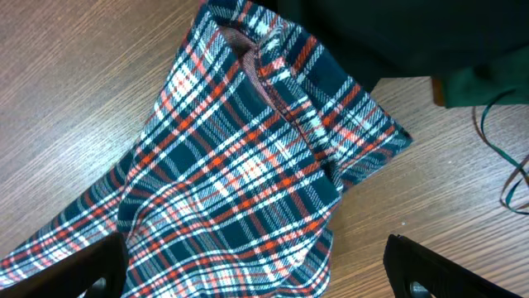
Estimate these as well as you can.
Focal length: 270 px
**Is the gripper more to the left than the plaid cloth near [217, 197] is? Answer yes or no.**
No.

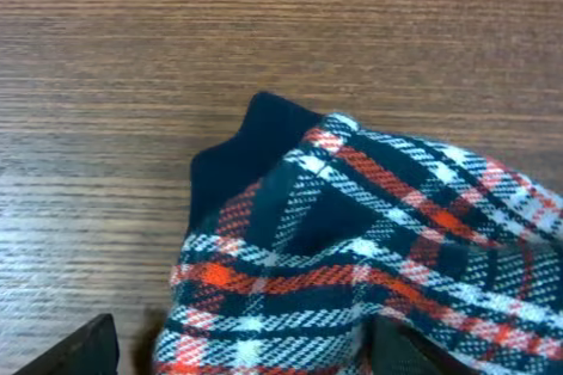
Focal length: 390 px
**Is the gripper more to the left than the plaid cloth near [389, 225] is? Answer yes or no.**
Yes.

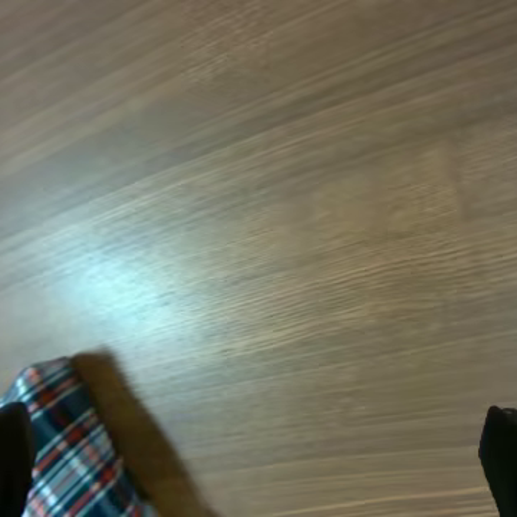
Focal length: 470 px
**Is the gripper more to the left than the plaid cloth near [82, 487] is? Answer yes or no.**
No.

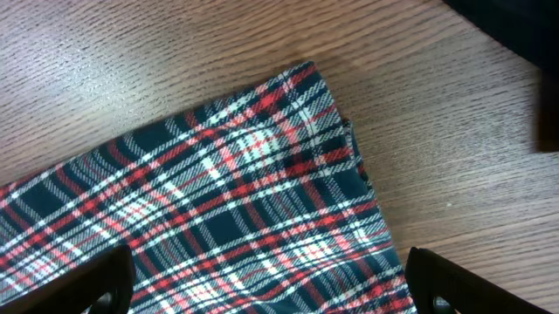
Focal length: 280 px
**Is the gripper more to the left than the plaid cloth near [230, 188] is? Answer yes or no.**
No.

